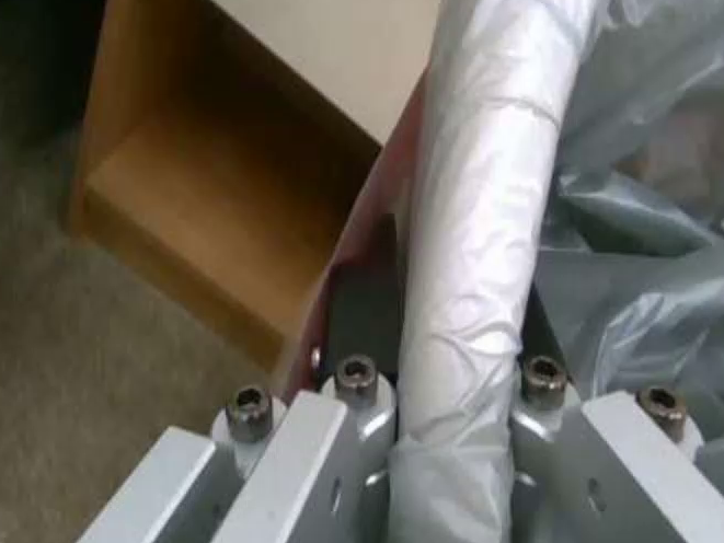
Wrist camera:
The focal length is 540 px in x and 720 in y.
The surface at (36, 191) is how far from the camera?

55.7 cm

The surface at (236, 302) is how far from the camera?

55.5 cm

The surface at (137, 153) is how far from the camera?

56.9 cm

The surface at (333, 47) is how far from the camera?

39.6 cm

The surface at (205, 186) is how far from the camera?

60.0 cm

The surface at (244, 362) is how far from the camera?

57.8 cm

